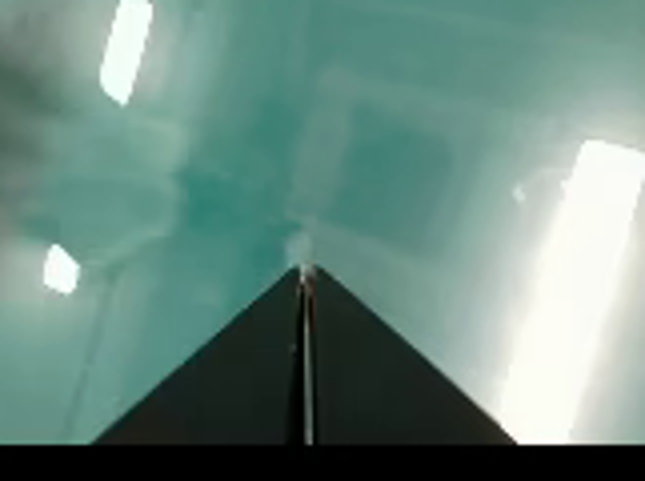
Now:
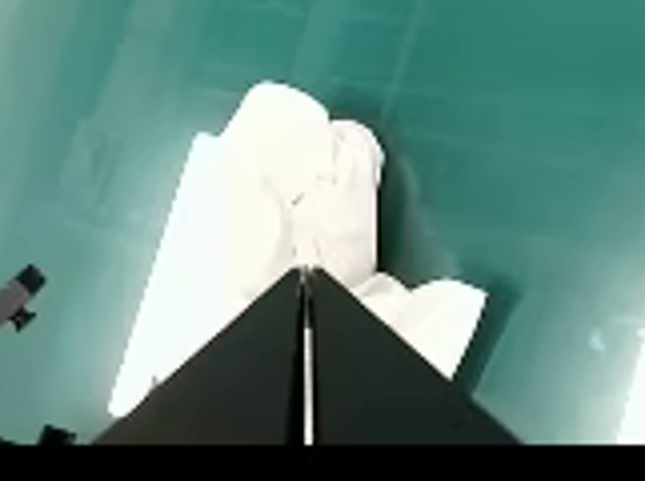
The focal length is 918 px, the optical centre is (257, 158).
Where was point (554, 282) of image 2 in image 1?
[475, 136]
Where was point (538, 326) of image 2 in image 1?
[459, 181]
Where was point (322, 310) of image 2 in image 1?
on the gripper
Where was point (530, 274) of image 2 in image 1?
[451, 129]
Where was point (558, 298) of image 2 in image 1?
[479, 152]
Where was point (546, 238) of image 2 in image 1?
[468, 92]
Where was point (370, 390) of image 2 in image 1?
on the gripper
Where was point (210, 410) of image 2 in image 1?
on the gripper
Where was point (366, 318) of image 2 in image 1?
on the gripper
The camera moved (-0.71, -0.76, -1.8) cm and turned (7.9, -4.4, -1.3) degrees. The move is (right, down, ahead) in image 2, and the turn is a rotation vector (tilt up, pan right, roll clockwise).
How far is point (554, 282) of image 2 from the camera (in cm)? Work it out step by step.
In image 1: (475, 136)
Lens distortion: small
Without the rotation = (475, 136) rotated by (-7.9, 4.4, 1.3) degrees = (552, 270)
Parallax in y = 270 - 282 = -12 px
Pixels from centre = 270 - 158 = 112 px
Depth = (focal length × move down - pixels from centre × move ahead) / parallax = (918 × (-0.76) - 112 × (-1.8)) / (-12) = (-697.68 - (-201.6)) / (-12) = -496.08 / (-12) = 41.3 cm
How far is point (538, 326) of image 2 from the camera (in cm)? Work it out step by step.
In image 1: (459, 181)
Lens distortion: small
Without the rotation = (459, 181) rotated by (-7.9, 4.4, 1.3) degrees = (536, 316)
Parallax in y = 316 - 326 = -10 px
Pixels from centre = 316 - 158 = 158 px
Depth = (focal length × move down - pixels from centre × move ahead) / parallax = (918 × (-0.76) - 158 × (-1.8)) / (-10) = (-697.68 - (-284.4)) / (-10) = -413.28 / (-10) = 41.3 cm
